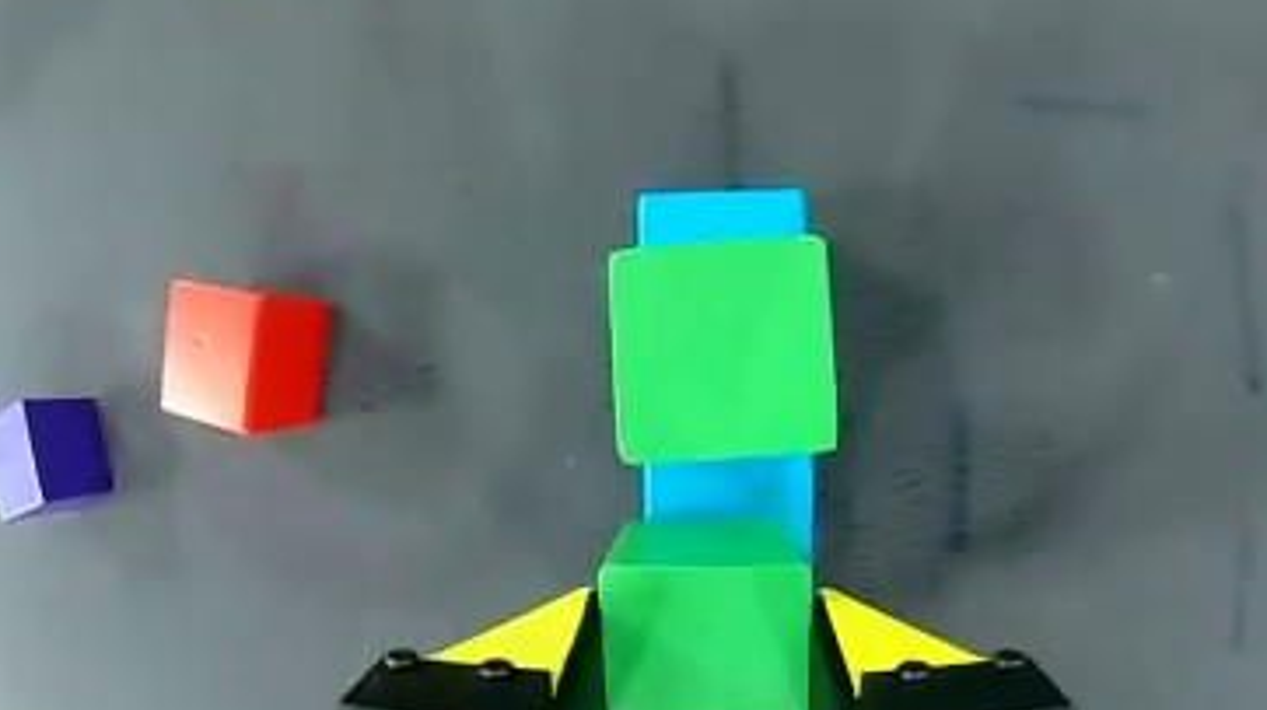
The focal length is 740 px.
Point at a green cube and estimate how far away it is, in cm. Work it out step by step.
Position in the image: (722, 330)
Edges: (615, 358), (831, 342)
Span in pixels = √((831 − 615)² + (358 − 342)²) = 217 px
Real span ≈ 2.9 cm
Depth = focal length × real span ÷ span in pixels = 740 × 2.9 ÷ 217 = 9.9 cm
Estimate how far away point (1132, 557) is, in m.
0.152
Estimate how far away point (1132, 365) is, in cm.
15.4
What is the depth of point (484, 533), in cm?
15.7
